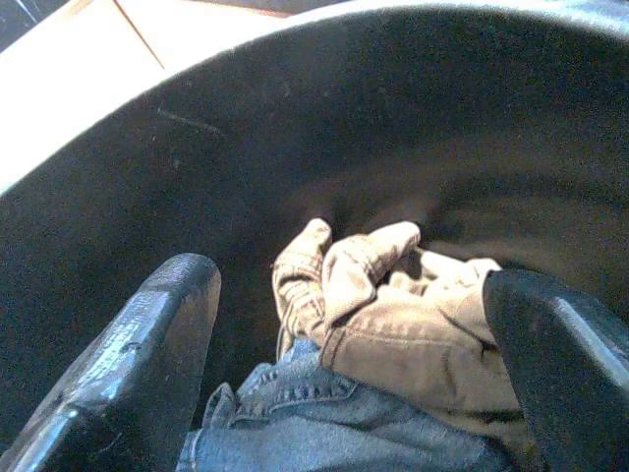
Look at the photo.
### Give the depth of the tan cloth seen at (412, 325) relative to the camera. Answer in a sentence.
Looking through the camera, the tan cloth seen at (412, 325) is about 19.2 cm away.

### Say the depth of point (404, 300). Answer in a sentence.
Along the camera's viewing axis, point (404, 300) is 20.3 cm out.

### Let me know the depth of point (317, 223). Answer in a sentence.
The depth of point (317, 223) is 24.6 cm.

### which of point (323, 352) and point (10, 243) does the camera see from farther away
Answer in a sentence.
Ranking point (323, 352) and point (10, 243) by depth, the farther comes out as point (323, 352).

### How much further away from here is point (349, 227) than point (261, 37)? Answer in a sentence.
How much farther point (349, 227) is than point (261, 37) from the camera: 10.3 cm.

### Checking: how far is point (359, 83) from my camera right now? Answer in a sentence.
The distance between the lens and point (359, 83) is 15.8 cm.

